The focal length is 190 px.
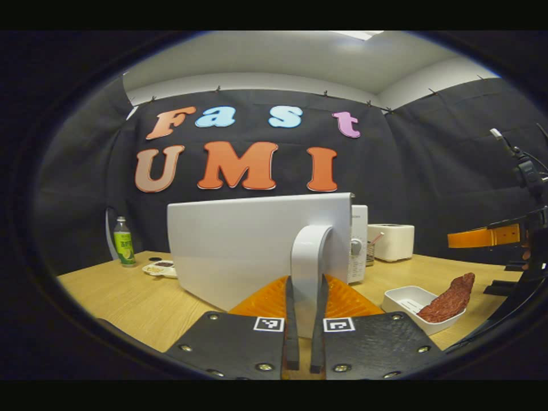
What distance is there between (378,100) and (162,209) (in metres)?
3.003

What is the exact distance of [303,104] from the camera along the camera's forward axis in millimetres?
1053

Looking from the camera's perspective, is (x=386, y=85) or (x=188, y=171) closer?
(x=188, y=171)

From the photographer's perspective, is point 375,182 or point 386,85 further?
point 386,85

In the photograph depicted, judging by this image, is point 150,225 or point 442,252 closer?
point 442,252

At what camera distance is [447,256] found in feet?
1.866

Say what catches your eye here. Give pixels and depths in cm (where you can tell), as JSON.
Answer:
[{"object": "meat", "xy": [449, 291]}, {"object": "green bottle", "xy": [121, 242]}, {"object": "small dish", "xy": [161, 268], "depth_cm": 49.1}]

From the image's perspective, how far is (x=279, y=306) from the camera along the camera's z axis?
91 millimetres

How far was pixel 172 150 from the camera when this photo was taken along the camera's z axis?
2.888 feet

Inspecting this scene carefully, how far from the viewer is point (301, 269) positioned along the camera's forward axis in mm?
124

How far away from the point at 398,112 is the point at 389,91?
1318mm

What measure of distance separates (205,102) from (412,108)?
60.83 inches

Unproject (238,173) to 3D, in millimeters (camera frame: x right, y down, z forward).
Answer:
(-183, -187, 914)

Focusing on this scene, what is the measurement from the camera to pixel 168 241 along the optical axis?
0.856m

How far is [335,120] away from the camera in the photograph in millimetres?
1064

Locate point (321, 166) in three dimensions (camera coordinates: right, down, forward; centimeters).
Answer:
(26.8, -25.6, 99.6)

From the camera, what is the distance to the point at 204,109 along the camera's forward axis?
38.34 inches

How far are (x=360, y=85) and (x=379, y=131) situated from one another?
1.612 meters
